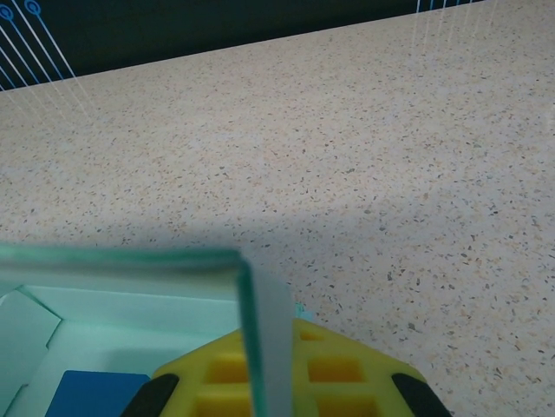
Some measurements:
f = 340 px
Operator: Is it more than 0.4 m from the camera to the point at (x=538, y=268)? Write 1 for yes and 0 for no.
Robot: 0
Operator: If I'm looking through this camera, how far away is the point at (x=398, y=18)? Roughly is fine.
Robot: Estimated at 0.45 m.
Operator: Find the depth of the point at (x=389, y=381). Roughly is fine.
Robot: Approximately 0.06 m.
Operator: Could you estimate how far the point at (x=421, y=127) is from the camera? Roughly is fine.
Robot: I'd estimate 0.29 m.
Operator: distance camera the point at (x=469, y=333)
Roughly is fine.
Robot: Depth: 0.18 m.
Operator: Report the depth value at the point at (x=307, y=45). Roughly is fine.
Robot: Roughly 0.43 m from the viewpoint.
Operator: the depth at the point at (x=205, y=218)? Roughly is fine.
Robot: It's 0.26 m away.
